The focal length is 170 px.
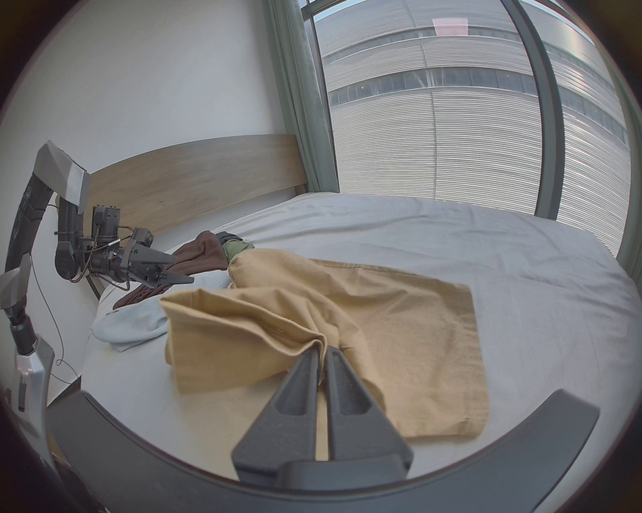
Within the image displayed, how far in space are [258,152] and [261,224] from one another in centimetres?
59.8

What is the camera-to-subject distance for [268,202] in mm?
1128

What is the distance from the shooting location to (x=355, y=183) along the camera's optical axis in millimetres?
1150

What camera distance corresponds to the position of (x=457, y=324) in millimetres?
189

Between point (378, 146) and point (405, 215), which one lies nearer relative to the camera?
point (405, 215)

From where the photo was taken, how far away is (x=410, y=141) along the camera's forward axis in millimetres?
830

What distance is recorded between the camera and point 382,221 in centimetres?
55.0

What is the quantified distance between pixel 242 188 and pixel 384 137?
0.926 metres

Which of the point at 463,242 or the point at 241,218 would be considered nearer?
the point at 463,242

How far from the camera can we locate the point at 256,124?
956 millimetres

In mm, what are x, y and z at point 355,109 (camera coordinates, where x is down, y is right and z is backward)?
(-998, 235, -934)

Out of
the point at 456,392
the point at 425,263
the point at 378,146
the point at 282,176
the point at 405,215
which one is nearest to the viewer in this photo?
the point at 456,392

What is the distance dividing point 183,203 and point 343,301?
90.2 cm

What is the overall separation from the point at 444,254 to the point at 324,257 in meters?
0.280

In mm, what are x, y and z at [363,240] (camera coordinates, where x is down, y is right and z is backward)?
(-43, 116, -458)

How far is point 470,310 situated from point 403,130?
108.2cm

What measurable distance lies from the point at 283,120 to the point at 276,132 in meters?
0.140

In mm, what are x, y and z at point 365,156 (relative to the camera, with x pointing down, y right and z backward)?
(-666, 303, -1034)

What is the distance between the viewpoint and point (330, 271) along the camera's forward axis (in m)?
0.333

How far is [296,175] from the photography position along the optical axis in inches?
48.24

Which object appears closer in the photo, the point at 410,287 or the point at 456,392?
the point at 456,392

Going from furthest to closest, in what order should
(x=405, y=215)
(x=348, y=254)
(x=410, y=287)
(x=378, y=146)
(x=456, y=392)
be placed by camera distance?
(x=378, y=146) > (x=405, y=215) > (x=348, y=254) > (x=410, y=287) > (x=456, y=392)

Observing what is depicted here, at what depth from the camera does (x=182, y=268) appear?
14.84 inches
